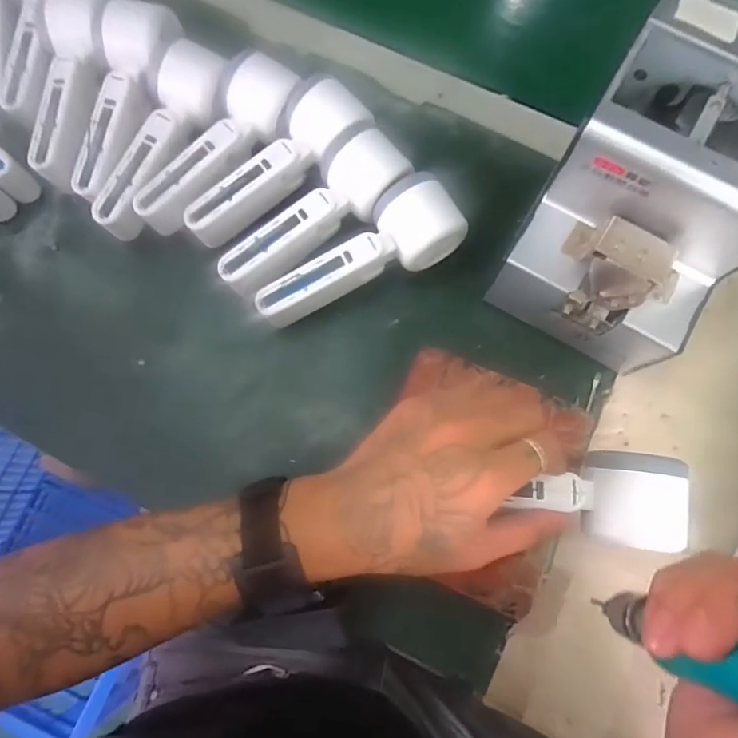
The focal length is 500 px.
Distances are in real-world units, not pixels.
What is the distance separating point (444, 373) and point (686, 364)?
0.19 meters

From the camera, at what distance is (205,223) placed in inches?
15.10

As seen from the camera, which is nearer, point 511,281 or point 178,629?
point 178,629

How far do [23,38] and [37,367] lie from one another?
0.873ft

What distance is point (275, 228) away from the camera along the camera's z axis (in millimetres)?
375

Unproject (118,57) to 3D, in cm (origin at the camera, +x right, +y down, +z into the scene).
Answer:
(-19.4, -24.2, 39.1)

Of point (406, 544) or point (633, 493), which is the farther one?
point (633, 493)

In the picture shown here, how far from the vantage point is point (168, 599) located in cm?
26.3

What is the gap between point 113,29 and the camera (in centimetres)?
38.6

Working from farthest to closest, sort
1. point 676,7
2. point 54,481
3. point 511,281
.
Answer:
point 54,481, point 511,281, point 676,7

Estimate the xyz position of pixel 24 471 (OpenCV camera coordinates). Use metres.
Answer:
(-0.645, 0.192, 0.942)

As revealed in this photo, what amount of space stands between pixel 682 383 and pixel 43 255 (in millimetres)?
516

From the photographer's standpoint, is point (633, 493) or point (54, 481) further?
point (54, 481)

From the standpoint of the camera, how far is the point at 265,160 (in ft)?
1.26

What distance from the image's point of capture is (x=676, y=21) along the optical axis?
28.6 cm

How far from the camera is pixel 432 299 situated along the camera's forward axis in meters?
0.40

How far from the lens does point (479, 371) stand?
0.35m

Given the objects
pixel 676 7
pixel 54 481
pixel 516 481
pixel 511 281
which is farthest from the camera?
pixel 54 481

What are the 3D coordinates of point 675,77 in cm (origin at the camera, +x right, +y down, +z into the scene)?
(18.8, -17.9, 30.9)

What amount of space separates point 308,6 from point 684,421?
1.30m

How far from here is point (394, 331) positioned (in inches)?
15.82

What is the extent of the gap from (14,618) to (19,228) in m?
0.31

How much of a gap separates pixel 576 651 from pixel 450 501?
18.6cm
